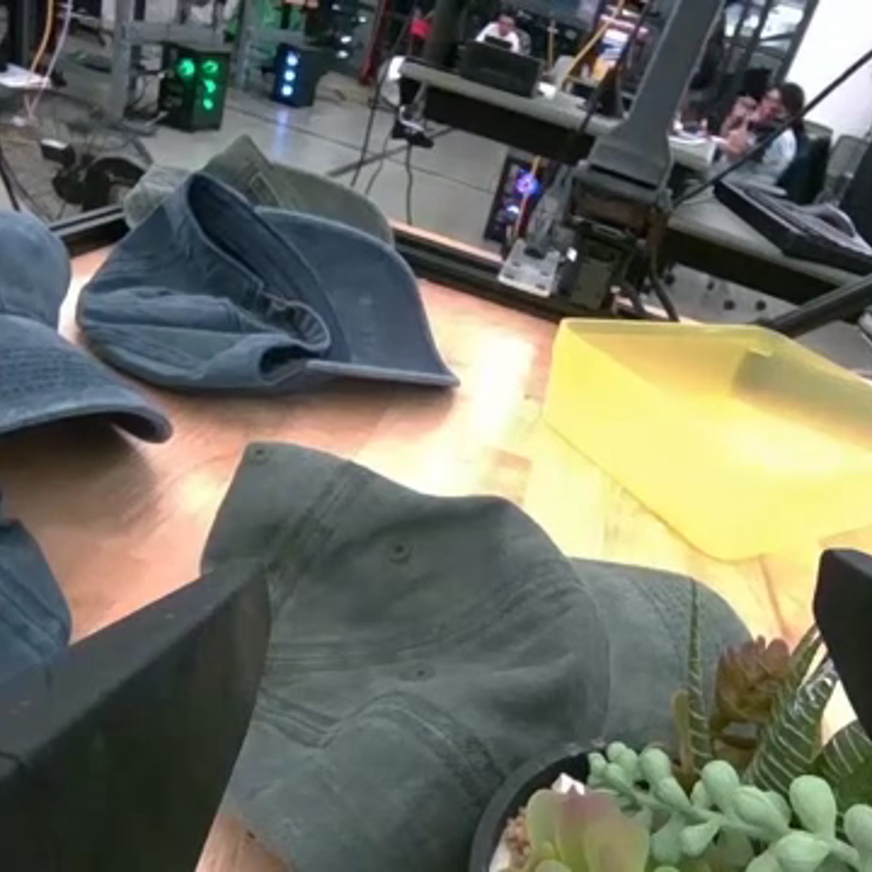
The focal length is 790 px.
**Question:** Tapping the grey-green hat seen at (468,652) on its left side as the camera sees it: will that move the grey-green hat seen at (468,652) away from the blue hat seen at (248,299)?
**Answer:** yes

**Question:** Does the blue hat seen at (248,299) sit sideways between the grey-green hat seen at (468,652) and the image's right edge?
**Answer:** no

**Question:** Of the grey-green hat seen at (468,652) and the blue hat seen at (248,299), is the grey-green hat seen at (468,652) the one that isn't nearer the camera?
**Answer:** no

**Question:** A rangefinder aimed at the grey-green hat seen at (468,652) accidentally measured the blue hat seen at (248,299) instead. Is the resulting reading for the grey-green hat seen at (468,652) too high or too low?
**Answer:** too high

